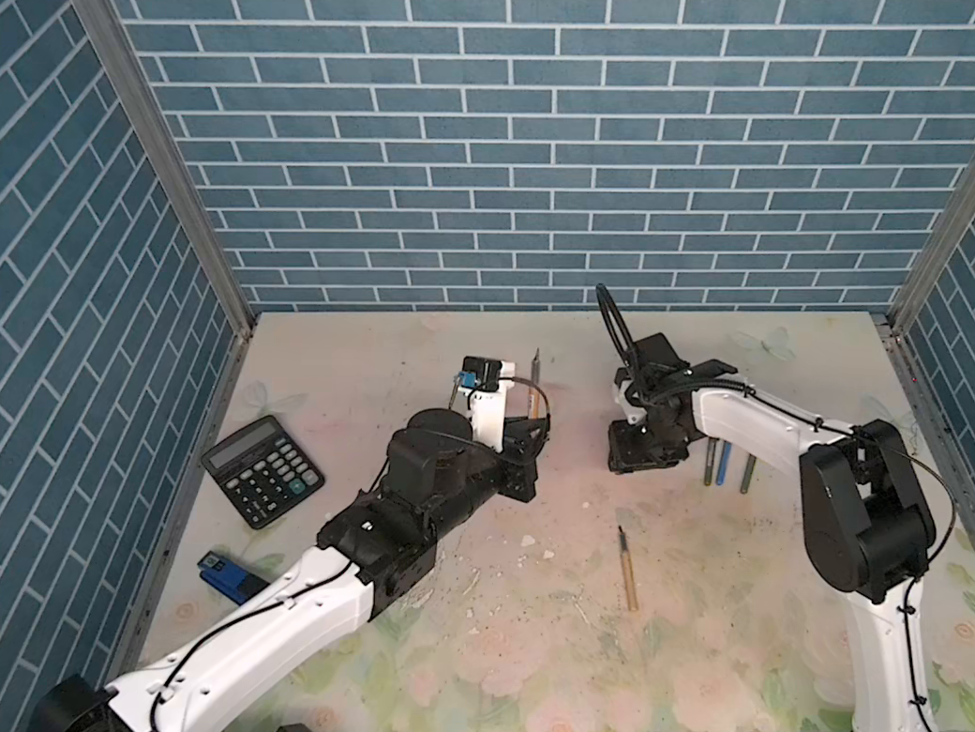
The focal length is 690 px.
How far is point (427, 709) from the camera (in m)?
0.82
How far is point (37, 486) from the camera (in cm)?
76.7
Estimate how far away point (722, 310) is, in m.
1.26
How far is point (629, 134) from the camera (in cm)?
99.5
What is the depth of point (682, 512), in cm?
99.4
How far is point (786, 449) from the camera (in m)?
0.63
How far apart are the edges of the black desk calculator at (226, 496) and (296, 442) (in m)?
0.12
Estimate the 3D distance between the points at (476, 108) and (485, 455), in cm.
53.9
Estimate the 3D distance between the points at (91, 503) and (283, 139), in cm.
55.3
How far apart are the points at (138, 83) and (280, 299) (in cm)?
41.9
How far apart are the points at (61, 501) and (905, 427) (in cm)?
117.8
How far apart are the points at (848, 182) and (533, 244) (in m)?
0.50
